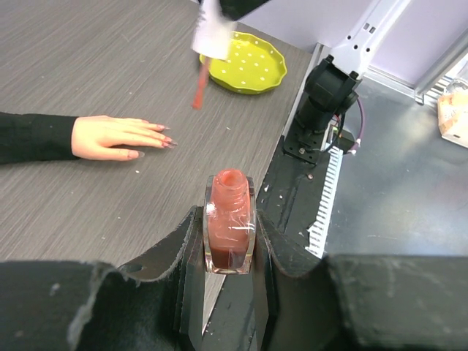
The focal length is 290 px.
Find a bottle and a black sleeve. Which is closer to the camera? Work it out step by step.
Bottle: pixel (229, 199), depth ≈ 10.6 cm
Black sleeve: pixel (30, 137), depth ≈ 39.1 cm
Comparison: 10.6 < 39.1
Answer: bottle
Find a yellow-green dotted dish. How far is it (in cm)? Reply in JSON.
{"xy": [254, 69], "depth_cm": 63.4}
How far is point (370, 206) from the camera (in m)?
0.52
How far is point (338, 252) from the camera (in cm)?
45.5
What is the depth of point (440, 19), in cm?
62.3
